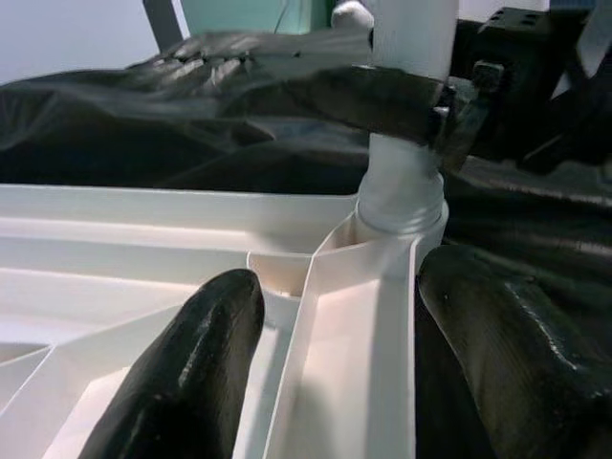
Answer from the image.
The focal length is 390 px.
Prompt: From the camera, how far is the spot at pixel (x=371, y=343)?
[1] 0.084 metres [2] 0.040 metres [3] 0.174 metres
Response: 3

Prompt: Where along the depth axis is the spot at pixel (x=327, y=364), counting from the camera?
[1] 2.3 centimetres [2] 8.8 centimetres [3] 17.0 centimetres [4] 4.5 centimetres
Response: 3

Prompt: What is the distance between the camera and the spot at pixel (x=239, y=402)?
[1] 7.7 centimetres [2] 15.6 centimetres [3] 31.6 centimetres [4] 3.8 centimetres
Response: 1

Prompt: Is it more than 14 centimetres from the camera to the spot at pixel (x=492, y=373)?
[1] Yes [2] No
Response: 2

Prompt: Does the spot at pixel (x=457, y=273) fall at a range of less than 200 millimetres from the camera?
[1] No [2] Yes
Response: 2

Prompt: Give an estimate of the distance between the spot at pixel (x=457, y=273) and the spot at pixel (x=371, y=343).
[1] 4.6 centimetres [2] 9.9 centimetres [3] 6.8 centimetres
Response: 2

